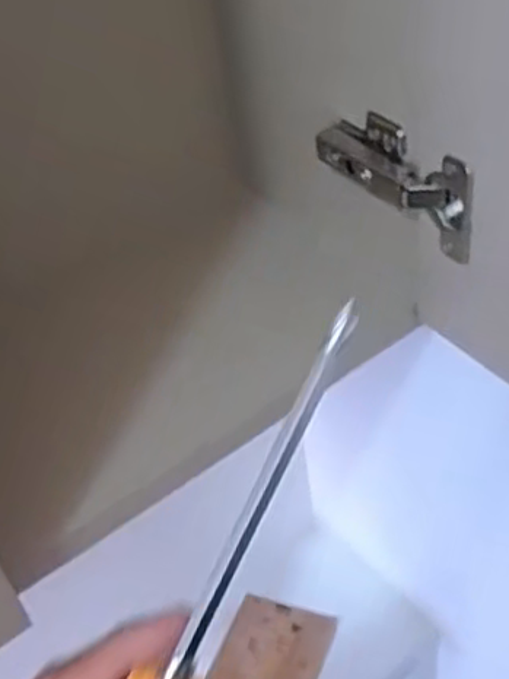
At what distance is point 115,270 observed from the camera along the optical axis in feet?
1.876

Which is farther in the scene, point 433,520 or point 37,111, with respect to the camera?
point 433,520

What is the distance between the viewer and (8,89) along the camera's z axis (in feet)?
1.592

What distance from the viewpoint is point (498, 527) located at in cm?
73.0

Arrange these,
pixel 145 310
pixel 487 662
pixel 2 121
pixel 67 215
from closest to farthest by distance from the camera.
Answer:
pixel 2 121
pixel 67 215
pixel 145 310
pixel 487 662

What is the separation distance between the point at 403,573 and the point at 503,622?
10.4 centimetres

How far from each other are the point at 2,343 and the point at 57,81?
0.489 ft

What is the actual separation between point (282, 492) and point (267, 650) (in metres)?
0.155

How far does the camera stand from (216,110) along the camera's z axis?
1.940 ft

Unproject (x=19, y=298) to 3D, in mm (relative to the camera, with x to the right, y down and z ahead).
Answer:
(-133, -23, 521)

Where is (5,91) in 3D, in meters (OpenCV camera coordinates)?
(-0.130, -0.129, 0.484)

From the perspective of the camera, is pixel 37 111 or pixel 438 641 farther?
pixel 438 641

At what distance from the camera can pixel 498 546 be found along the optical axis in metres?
0.754

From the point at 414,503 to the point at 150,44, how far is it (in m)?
0.450

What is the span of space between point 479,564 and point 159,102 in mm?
485

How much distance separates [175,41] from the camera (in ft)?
1.825

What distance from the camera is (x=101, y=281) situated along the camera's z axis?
1.855 feet

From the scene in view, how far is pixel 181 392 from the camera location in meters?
0.507

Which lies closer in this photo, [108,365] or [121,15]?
[121,15]

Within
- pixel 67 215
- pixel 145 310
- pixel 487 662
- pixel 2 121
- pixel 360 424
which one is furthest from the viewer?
pixel 487 662

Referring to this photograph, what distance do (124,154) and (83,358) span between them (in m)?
0.128

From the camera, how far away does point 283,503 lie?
889mm

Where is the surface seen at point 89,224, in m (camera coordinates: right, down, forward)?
(-0.099, -0.069, 0.549)
